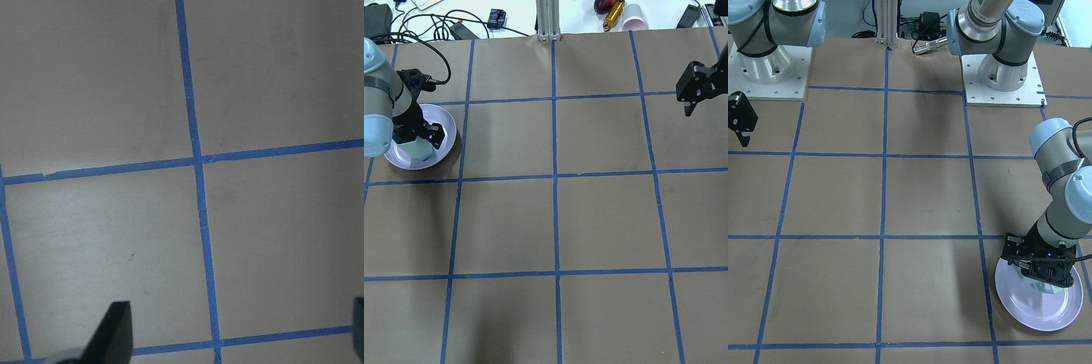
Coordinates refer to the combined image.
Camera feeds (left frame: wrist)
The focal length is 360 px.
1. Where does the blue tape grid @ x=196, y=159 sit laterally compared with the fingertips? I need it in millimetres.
left by 34
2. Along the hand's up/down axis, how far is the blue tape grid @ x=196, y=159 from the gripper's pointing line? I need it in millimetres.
up by 45
